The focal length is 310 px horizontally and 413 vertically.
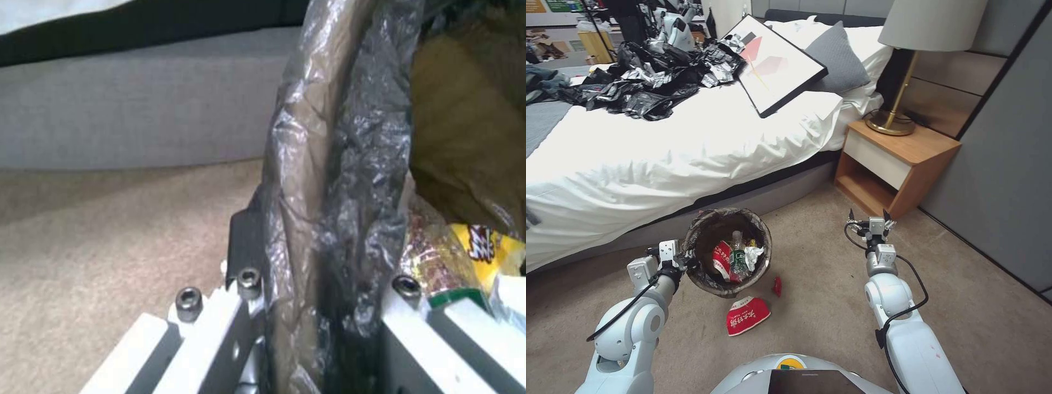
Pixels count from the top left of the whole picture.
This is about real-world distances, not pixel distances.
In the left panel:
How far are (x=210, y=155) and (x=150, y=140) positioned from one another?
9.8 centimetres

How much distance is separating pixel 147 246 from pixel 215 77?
21.4cm

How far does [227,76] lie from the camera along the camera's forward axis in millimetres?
431

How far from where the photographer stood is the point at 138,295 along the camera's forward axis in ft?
1.415

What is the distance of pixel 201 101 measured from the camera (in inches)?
17.95

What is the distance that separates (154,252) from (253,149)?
0.669 feet

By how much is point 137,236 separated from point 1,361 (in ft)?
0.653

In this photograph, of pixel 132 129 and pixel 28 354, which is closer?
pixel 28 354

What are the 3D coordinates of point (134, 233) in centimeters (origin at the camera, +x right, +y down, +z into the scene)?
(-20.1, 4.2, 47.4)

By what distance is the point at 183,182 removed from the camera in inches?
19.73

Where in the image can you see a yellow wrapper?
(484, 247)

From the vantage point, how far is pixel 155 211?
1.592ft

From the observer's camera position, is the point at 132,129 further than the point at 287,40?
Yes

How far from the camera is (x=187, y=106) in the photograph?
1.508 ft

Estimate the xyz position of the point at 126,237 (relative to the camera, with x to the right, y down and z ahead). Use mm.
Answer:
(-214, 48, 476)

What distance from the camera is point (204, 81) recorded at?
0.437 meters

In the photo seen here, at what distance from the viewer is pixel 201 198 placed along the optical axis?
1.622ft
